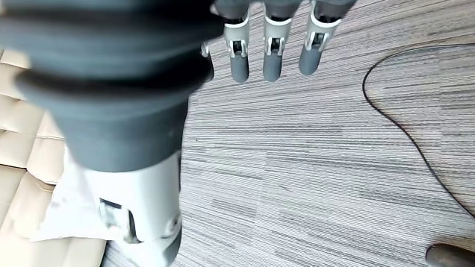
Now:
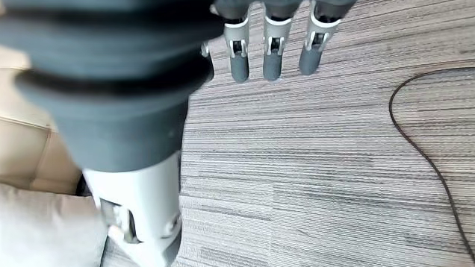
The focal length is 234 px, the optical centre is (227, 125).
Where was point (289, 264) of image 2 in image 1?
[271, 211]
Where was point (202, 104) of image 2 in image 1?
[222, 90]
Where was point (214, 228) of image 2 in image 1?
[222, 184]
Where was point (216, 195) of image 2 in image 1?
[225, 161]
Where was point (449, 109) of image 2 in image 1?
[412, 85]
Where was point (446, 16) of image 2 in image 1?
[420, 3]
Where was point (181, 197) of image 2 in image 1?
[202, 161]
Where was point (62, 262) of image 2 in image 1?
hidden
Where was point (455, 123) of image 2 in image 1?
[414, 97]
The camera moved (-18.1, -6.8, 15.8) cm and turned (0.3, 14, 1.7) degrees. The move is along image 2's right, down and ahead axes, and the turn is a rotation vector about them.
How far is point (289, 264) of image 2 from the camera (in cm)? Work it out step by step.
Same point in image 1: (271, 211)
Lens distortion: small
Without the rotation = (271, 211) rotated by (-0.3, -14, -1.7) degrees = (216, 210)
Disparity in x = 216 - 289 = -73 px
Pixels from centre = 216 - 227 = -11 px
Depth = (focal length * move right - pixels from centre * move ahead) / disparity = (234 * (-18.1) - (-11) * 15.8) / (-73) = (-4235.4 - (-173.8)) / (-73) = -4061.6 / (-73) = 55.6 cm
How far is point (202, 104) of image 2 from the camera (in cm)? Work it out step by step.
Same point in image 1: (222, 90)
Lens distortion: small
Without the rotation = (222, 90) rotated by (-0.3, -14, -1.7) degrees = (162, 91)
Disparity in x = 162 - 202 = -40 px
Pixels from centre = 162 - 227 = -65 px
Depth = (focal length * move right - pixels from centre * move ahead) / disparity = (234 * (-18.1) - (-65) * 15.8) / (-40) = (-4235.4 - (-1027)) / (-40) = -3208.4 / (-40) = 80.2 cm
